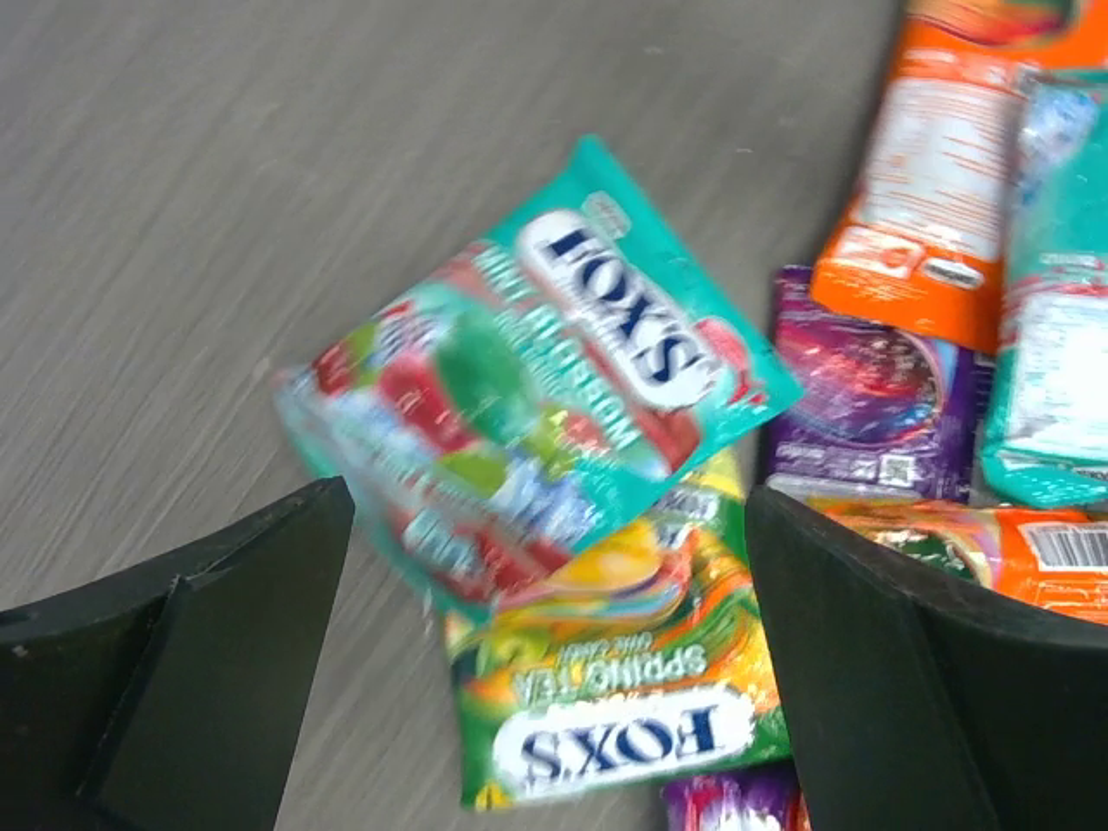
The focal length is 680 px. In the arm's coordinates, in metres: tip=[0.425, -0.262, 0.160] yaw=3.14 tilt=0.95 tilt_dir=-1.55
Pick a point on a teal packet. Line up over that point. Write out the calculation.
Teal packet: pixel (537, 373)
Where the gripper would land: (555, 483)
Error right in the picture ≈ -0.007 m
Error up in the picture ≈ 0.040 m
Picture right, in the arm's axes = (cos(yaw), sin(yaw)) = (cos(3.14), sin(3.14)) = (-1.000, 0.002)
Picture up, in the arm's axes = (-sin(yaw), cos(yaw)) = (-0.002, -1.000)
Move = error right · picture right + error up · picture up = -0.007 · (-1.000, 0.002) + 0.040 · (-0.002, -1.000) = (0.007, -0.040) m
New position = tip + move = (0.425, -0.262) + (0.007, -0.040) = (0.432, -0.302) m
Distance to move = √(0.007² + (-0.040)²) = 0.041 m
Lined up to begin with (within 0.02 m)? 0.041 ≥ 0.02, so no
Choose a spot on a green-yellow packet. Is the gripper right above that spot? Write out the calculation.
Green-yellow packet: pixel (606, 712)
Where the gripper would land: (555, 483)
Error right in the picture ≈ 0.019 m
Error up in the picture ≈ -0.086 m
Picture right, in the arm's axes = (cos(yaw), sin(yaw)) = (cos(3.14), sin(3.14)) = (-1.000, 0.002)
Picture up, in the arm's axes = (-sin(yaw), cos(yaw)) = (-0.002, -1.000)
Move = error right · picture right + error up · picture up = 0.019 · (-1.000, 0.002) + (-0.086) · (-0.002, -1.000) = (-0.019, 0.086) m
New position = tip + move = (0.425, -0.262) + (-0.019, 0.086) = (0.406, -0.176) m
Distance to move = √((-0.019)² + 0.086²) = 0.088 m
Lined up (within 0.02 m)? 0.088 ≥ 0.02, so no
